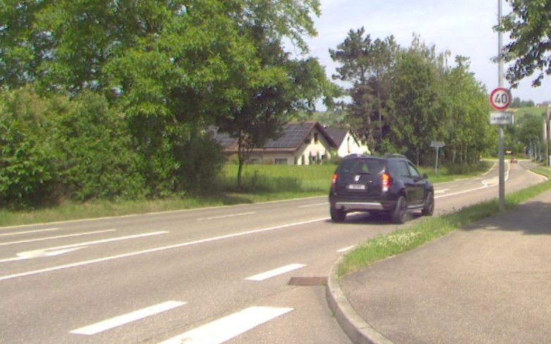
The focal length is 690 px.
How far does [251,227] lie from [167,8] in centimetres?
1119

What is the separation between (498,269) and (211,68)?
645 inches

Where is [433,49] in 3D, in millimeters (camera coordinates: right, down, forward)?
(16517, -12314, 70160)

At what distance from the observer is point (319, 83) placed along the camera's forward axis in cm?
2955

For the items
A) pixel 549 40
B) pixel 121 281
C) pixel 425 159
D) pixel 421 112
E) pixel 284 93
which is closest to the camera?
pixel 121 281

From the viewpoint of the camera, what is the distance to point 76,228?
15.8 m

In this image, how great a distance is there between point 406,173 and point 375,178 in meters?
1.77

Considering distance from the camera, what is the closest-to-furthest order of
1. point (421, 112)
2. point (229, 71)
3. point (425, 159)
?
point (229, 71)
point (421, 112)
point (425, 159)

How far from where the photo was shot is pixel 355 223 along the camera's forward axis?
1690 centimetres

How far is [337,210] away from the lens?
16.5 metres

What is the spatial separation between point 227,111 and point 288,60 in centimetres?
409

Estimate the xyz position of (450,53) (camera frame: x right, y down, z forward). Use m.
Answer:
(18.76, -12.15, 71.51)

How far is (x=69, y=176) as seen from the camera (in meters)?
20.4

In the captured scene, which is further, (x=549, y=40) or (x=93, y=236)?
(x=93, y=236)

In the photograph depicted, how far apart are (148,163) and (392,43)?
55.7 m

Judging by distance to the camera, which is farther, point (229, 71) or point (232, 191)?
point (232, 191)

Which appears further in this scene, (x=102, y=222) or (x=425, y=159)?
(x=425, y=159)

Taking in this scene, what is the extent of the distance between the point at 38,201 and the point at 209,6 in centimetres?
1072

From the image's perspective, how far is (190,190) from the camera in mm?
24887

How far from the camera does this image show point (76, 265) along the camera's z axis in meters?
10.5

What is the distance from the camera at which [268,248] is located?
12.2 meters

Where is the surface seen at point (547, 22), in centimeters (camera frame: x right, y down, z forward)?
(460, -243, 1108)

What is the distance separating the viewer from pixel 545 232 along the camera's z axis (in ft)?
40.9
